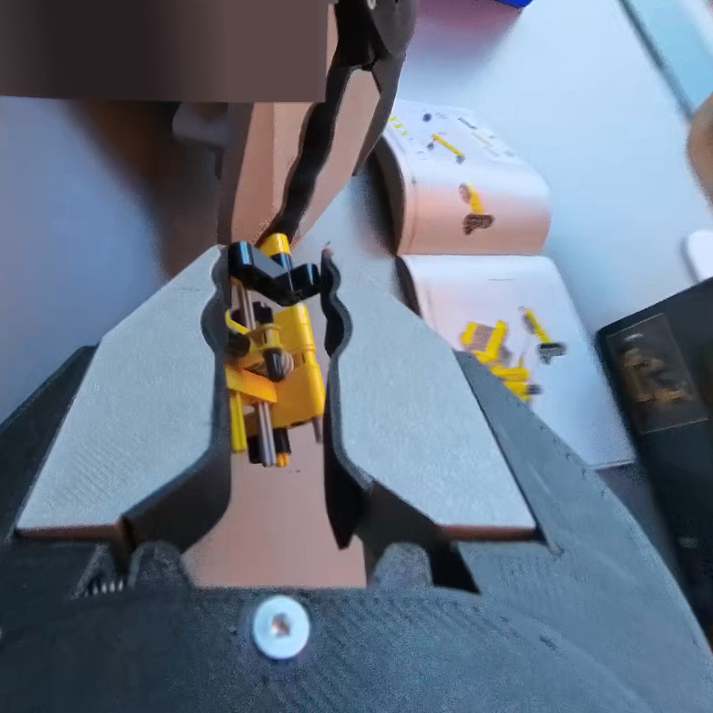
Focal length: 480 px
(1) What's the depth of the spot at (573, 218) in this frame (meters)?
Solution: 0.336 meters
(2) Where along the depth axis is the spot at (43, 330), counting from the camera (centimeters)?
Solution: 16.8 centimeters
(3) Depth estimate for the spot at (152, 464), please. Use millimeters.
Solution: 69 millimeters
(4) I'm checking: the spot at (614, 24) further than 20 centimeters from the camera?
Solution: yes
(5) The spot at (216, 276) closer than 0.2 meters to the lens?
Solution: yes
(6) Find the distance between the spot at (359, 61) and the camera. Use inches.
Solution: 7.1 inches
